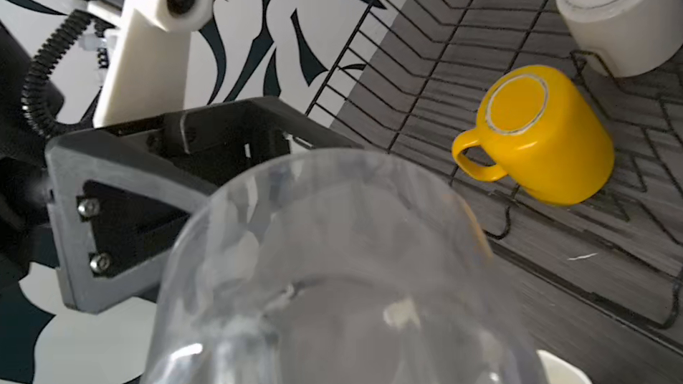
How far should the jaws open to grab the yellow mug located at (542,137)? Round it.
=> around 8 cm
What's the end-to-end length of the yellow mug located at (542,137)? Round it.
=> around 12 cm
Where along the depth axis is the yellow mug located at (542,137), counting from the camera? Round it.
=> around 35 cm
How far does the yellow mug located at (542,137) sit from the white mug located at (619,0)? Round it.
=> around 12 cm
